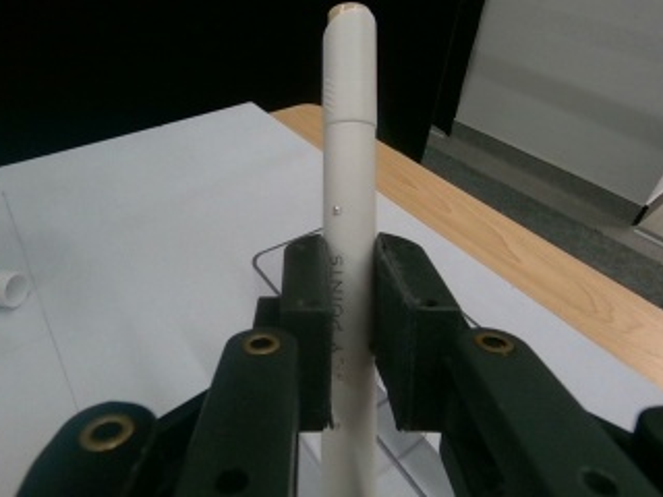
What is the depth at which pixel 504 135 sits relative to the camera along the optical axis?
1729 mm

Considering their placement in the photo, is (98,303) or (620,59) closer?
(98,303)

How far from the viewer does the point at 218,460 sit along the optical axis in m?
0.049

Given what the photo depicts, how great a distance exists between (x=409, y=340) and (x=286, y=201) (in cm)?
35.0

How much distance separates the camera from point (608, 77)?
4.569 feet

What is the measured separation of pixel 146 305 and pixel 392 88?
1159 millimetres

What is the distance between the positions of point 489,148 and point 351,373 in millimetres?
1845

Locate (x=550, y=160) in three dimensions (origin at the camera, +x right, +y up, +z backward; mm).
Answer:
(773, 312, -1628)

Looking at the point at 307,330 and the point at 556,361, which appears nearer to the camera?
the point at 307,330

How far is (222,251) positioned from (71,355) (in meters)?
0.131

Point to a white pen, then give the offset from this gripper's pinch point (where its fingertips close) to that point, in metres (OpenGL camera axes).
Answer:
(349, 156), offset (0.000, 0.025, 0.020)

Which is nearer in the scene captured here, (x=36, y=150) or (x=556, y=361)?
(x=556, y=361)

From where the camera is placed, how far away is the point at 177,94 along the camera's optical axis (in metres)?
0.857

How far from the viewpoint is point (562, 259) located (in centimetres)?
40.9

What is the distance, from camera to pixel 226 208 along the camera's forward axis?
40.6 cm

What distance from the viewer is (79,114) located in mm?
743

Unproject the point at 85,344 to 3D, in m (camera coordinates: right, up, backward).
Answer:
(-0.161, -0.063, -0.286)

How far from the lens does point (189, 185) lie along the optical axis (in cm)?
42.8
